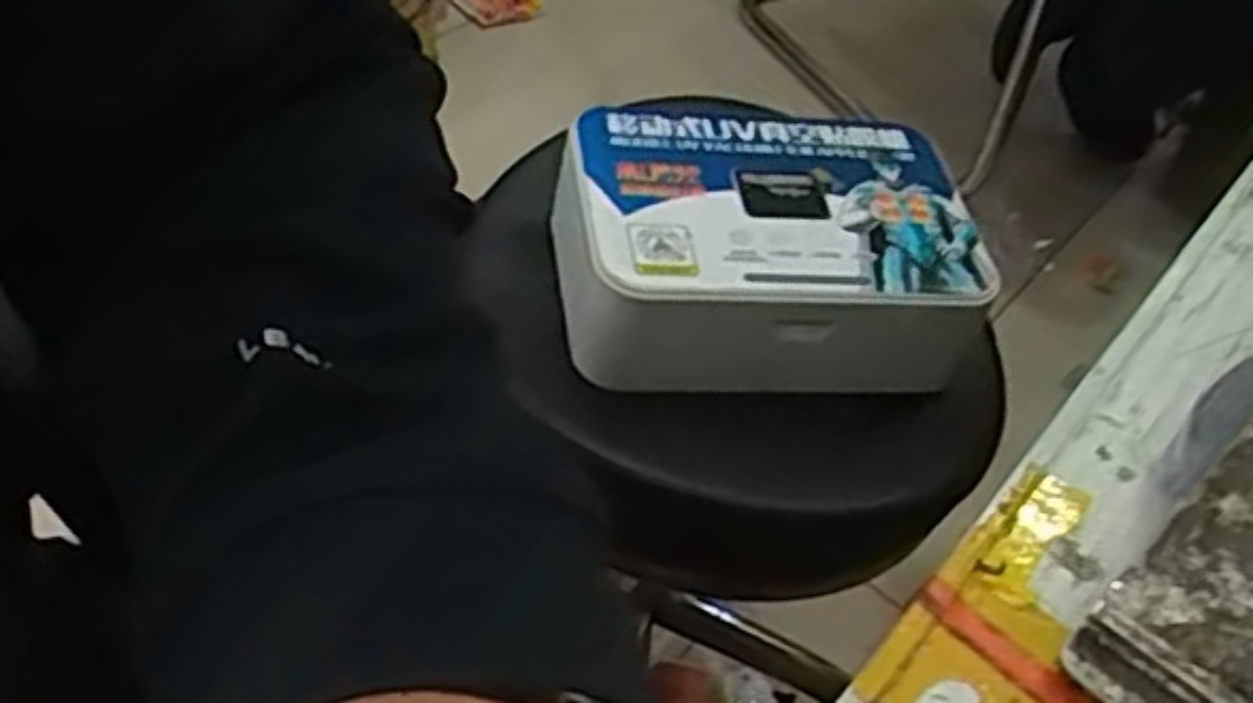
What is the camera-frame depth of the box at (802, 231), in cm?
68.5
